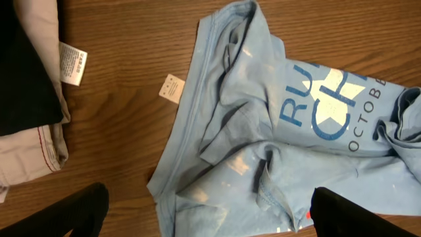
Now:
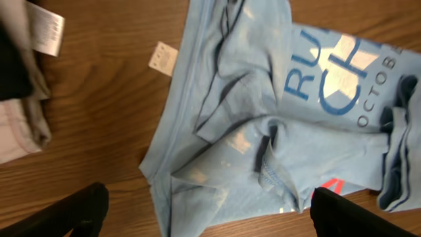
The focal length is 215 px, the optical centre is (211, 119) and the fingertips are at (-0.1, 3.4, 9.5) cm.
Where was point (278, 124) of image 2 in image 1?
[273, 149]
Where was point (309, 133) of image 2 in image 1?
[302, 157]
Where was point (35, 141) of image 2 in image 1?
[57, 161]
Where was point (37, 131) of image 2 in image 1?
[58, 152]
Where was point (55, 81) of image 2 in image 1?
[76, 107]
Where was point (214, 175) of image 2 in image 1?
[215, 195]
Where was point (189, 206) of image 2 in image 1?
[191, 224]
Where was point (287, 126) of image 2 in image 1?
[281, 151]
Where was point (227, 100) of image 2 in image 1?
[228, 126]
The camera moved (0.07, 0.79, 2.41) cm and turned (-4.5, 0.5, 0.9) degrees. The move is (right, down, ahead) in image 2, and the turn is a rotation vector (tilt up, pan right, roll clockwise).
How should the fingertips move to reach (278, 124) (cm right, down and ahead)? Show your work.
Match in image 1: (273, 149)
Lens distortion: small
With the camera's turn undone = (273, 149) rotated by (4.5, -0.5, -0.9) degrees = (271, 131)
Shift in x = 271 - 278 = -7 px, too small to triangulate
Estimated depth ~ 19.7 cm
Right of the camera = (x - centre x) * depth / focal length = (278 - 211) * 19.7 / 215 = 6.1 cm
Down from the camera = (y - centre y) * depth / focal length = (124 - 119) * 19.7 / 215 = 0.5 cm
From the fingertips = (right, down, depth) - fingertips = (6.1, 0.5, 19.7) - (-0.1, 3.4, 9.5) = (6.2, -2.9, 10.2) cm
If I closed now, would that point be between the fingertips? no
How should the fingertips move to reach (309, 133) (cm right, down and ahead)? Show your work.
Match in image 1: (302, 157)
Lens distortion: small
With the camera's turn undone = (302, 157) rotated by (4.5, -0.5, -0.9) degrees = (299, 138)
Shift in x = 299 - 309 = -10 px
Pixels from centre = 299 - 211 = 88 px
Depth = (focal length * move right - pixels from centre * move ahead) / shift = (215 * 0.07 - 88 * 2.41) / (-10) = (15.05 - 212.08) / (-10) = -197.03 / (-10) = 19.7 cm
Right of the camera ~ 9.1 cm
Down from the camera ~ 1.4 cm
From the fingertips = (right, down, depth) - fingertips = (9.1, 1.4, 19.7) - (-0.1, 3.4, 9.5) = (9.2, -2.0, 10.2) cm
If I closed now, would that point be between the fingertips? no
